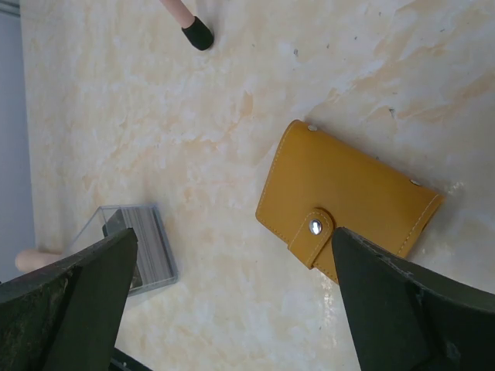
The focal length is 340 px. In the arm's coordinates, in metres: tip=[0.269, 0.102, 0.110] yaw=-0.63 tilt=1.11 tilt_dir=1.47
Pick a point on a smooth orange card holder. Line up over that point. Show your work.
Smooth orange card holder: pixel (348, 201)
Going straight down, the gripper lands at: (327, 222)
Error right in the picture ≈ 0.013 m
Error up in the picture ≈ 0.013 m
Picture right, in the arm's axes = (cos(yaw), sin(yaw)) = (cos(-0.63), sin(-0.63)) = (0.808, -0.589)
Picture up, in the arm's axes = (-sin(yaw), cos(yaw)) = (0.589, 0.808)
Move = error right × picture right + error up × picture up = 0.013 × (0.808, -0.589) + 0.013 × (0.589, 0.808) = (0.018, 0.003) m
New position = tip + move = (0.269, 0.102) + (0.018, 0.003) = (0.287, 0.105) m
Length of the move = √(0.018² + 0.003²) = 0.018 m
Lined up before moving (within 0.02 m)? 0.018 < 0.02, so yes
